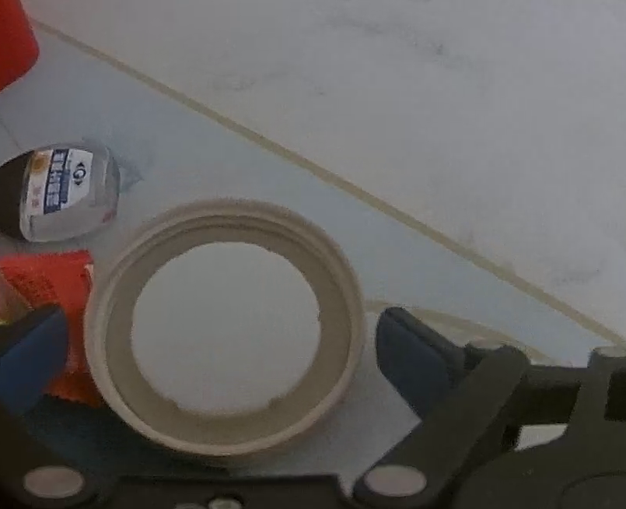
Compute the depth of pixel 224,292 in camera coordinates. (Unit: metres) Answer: 0.144m
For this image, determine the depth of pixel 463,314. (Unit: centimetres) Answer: 18.2cm
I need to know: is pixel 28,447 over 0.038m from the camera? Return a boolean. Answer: true
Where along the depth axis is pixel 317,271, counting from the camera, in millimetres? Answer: 145mm
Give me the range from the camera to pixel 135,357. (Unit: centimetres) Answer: 13.4cm
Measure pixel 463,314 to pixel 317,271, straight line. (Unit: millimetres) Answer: 62mm
